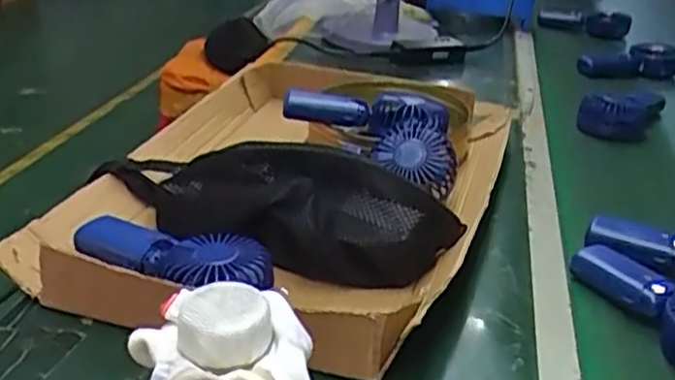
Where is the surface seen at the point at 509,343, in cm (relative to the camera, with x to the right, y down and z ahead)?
(13.1, 11.7, 54.5)

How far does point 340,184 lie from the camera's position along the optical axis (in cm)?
58.8

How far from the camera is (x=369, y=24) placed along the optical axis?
112.9cm

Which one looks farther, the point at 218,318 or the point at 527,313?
the point at 527,313

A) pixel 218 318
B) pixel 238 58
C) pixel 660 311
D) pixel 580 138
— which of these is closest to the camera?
pixel 218 318

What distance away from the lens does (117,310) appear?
52.4cm

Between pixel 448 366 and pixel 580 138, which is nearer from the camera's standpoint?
pixel 448 366

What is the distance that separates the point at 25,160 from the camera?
2036mm

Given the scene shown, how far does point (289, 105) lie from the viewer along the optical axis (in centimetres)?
74.0

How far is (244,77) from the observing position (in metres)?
0.872

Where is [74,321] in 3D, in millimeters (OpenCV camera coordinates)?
(-198, 99, 541)

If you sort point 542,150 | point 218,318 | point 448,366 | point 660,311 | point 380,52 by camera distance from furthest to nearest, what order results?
point 380,52 → point 542,150 → point 660,311 → point 448,366 → point 218,318

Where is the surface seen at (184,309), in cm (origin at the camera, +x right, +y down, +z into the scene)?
(-7.1, 5.5, 33.2)

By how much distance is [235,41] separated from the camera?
136.2 centimetres

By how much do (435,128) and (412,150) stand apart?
0.051 meters

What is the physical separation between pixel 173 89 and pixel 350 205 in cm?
92.9

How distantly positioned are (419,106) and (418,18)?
440mm

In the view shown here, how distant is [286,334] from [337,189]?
0.263 metres

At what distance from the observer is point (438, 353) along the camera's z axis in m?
0.549

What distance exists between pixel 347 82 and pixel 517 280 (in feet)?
1.213

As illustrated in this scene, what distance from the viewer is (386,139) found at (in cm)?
69.8

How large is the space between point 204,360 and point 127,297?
0.706ft
